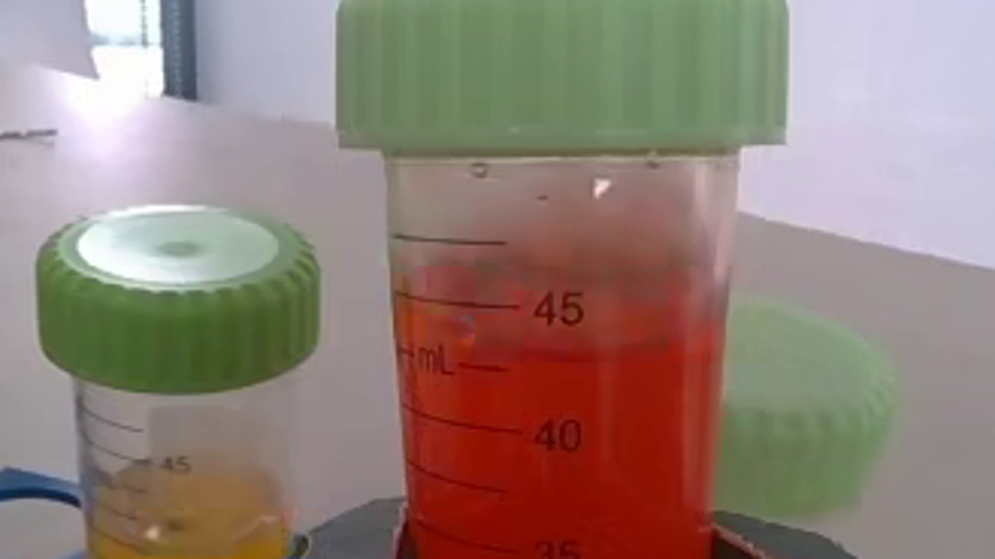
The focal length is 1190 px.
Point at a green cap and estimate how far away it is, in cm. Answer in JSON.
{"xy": [161, 297], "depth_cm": 14.0}
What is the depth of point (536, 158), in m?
0.079
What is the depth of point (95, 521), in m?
0.158
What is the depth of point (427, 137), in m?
0.079
